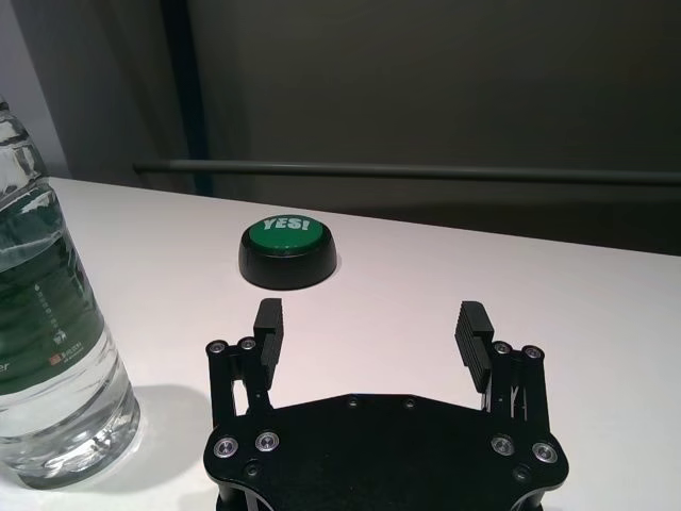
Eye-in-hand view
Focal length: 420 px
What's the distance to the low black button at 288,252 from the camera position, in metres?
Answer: 0.344
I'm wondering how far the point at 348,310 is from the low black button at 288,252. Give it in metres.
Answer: 0.067
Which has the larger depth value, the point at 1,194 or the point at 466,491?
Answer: point at 1,194
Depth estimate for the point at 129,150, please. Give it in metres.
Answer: 0.789
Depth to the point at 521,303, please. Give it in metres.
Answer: 0.340
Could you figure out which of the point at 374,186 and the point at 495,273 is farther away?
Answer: point at 374,186
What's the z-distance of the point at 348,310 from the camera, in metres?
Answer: 0.332
